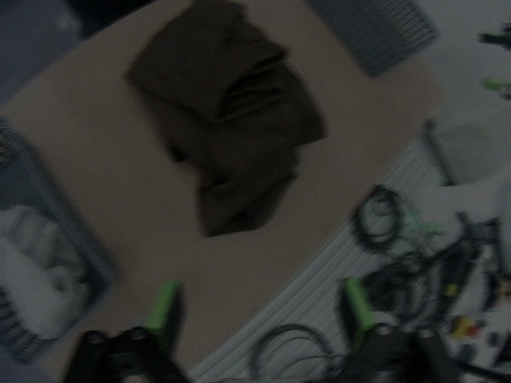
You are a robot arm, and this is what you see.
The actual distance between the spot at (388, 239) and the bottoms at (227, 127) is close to 59 centimetres.
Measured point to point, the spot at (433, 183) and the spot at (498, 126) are 109 centimetres apart.
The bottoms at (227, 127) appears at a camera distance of 38 centimetres.
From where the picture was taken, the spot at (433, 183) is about 81 centimetres away.
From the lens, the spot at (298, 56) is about 56 centimetres away.
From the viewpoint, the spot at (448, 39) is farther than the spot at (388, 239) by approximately 54 centimetres.
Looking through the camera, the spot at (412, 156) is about 80 centimetres away.
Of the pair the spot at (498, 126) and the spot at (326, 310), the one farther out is the spot at (498, 126).
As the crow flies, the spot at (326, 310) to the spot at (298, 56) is 60 centimetres.
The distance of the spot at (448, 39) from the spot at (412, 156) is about 116 centimetres.
